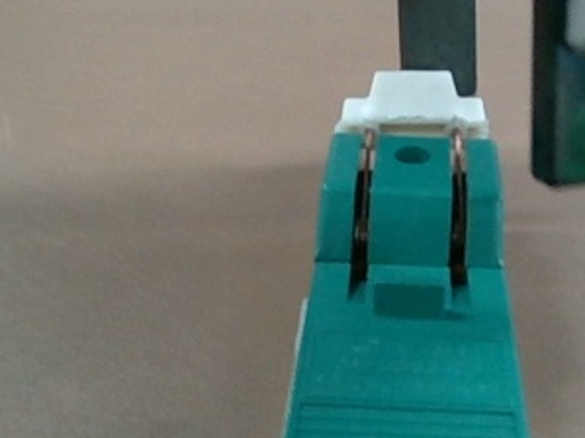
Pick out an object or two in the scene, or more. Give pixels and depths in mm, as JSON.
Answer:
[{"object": "load switch", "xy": [405, 397], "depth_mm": 139}]

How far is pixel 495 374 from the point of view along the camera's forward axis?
0.465ft

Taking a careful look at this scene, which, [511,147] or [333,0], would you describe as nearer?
[511,147]

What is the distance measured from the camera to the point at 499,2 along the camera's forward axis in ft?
1.381

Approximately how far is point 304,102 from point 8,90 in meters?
0.129

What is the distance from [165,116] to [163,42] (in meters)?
0.084

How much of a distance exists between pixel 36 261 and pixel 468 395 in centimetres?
14.5

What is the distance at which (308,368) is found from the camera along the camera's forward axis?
0.480ft

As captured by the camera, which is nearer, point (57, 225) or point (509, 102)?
point (57, 225)

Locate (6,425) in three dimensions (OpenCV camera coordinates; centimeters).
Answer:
(-6.5, 4.7, 18.0)

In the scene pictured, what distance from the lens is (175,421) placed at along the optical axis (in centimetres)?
17.8

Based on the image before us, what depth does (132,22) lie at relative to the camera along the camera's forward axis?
0.408 metres

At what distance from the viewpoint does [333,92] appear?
0.325m

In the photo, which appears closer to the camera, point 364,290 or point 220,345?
point 364,290

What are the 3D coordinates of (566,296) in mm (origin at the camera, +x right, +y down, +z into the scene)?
(77, 22, 206)

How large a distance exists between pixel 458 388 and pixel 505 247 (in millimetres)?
97

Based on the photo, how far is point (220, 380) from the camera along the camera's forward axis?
0.187 metres

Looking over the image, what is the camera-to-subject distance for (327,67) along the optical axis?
0.349m
